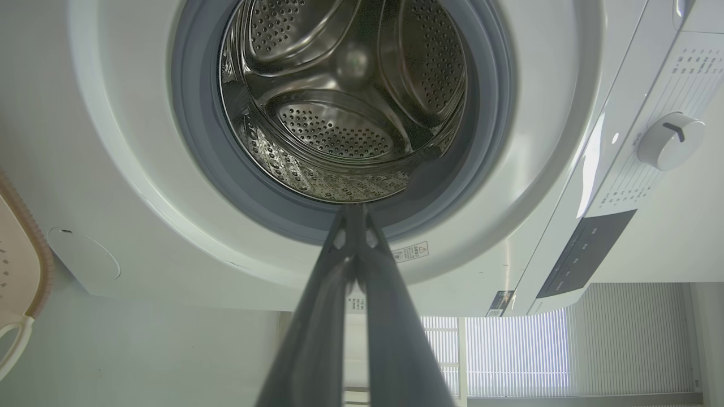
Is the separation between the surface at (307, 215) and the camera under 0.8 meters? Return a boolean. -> True
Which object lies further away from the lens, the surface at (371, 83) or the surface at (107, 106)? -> The surface at (371, 83)
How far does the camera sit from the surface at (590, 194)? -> Roughly 0.311 meters
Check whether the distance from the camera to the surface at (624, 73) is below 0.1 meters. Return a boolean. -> False
